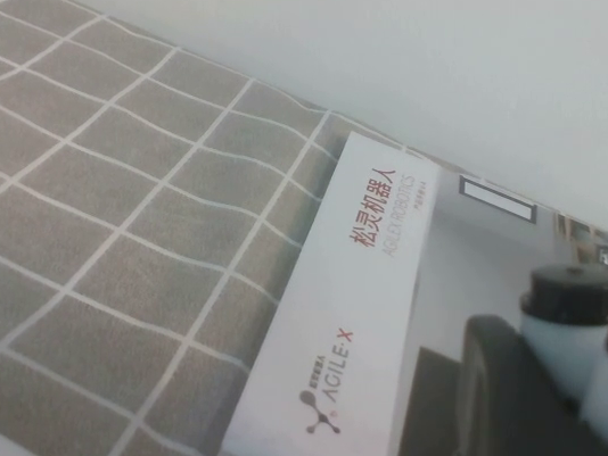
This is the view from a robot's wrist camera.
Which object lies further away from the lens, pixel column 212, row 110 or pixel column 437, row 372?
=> pixel column 212, row 110
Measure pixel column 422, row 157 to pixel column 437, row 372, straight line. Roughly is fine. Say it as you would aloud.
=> sixteen centimetres
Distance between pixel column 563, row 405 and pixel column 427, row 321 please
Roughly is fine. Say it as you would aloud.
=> twenty-one centimetres
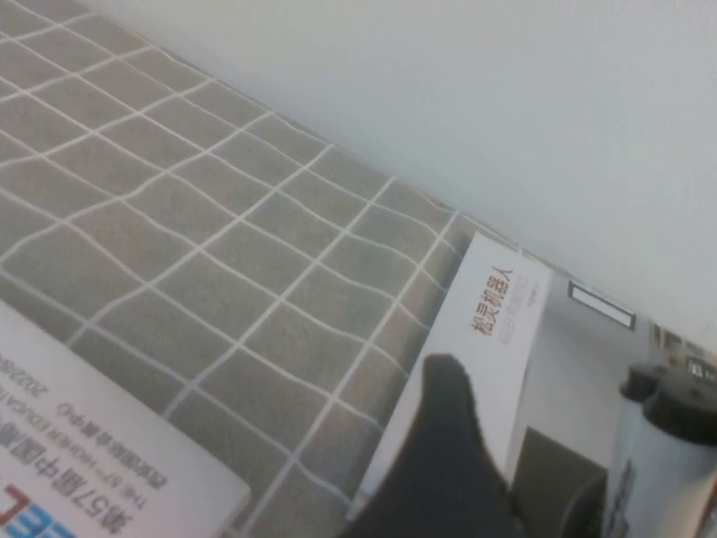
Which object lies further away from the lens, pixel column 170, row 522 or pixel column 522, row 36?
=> pixel column 522, row 36
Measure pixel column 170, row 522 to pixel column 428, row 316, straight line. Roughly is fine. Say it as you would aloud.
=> nineteen centimetres
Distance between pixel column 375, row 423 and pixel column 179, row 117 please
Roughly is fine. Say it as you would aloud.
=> twenty-four centimetres
